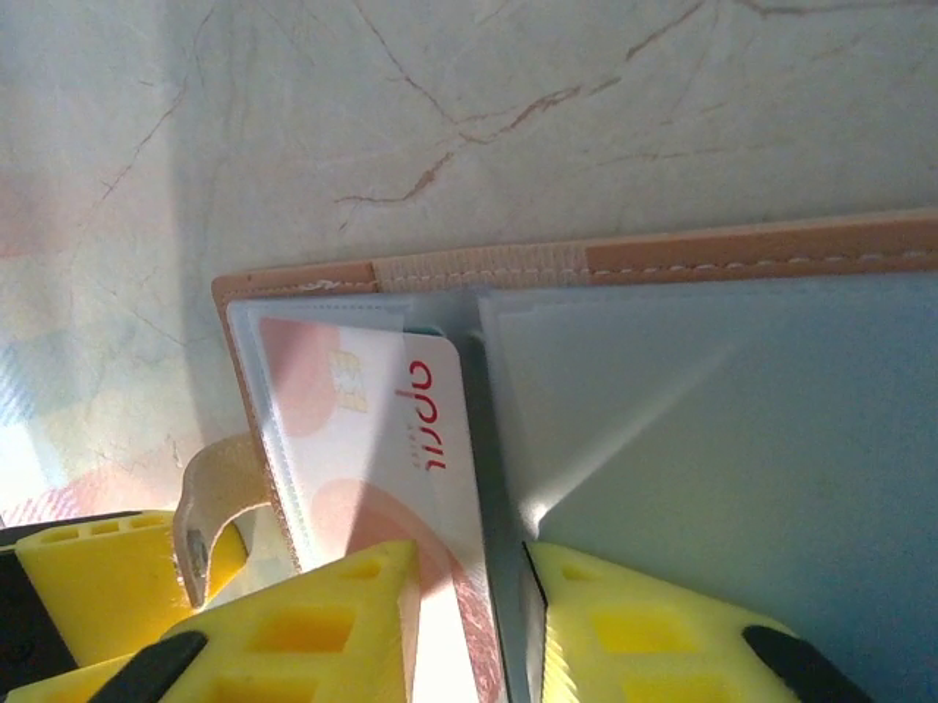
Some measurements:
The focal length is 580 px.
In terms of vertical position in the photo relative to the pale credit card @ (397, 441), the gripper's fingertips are further down.
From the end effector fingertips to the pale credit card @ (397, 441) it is 2.4 cm.
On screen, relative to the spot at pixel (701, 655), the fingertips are higher.
